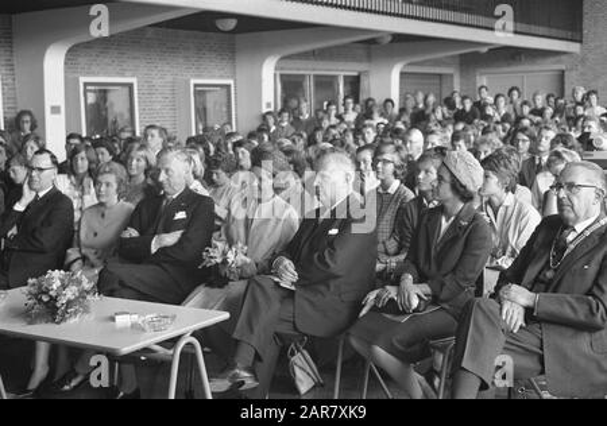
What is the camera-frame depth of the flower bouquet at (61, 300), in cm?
396.5
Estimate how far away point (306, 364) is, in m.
4.984
